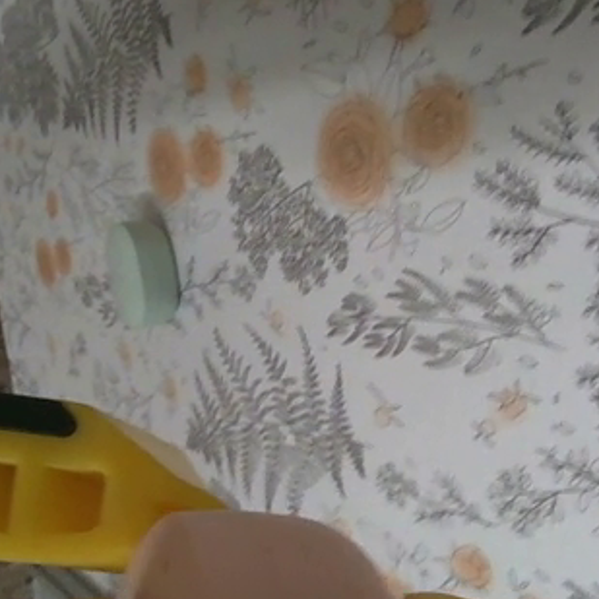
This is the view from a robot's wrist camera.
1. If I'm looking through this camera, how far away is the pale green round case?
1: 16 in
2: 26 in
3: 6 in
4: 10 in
1
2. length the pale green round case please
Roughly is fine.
2 in
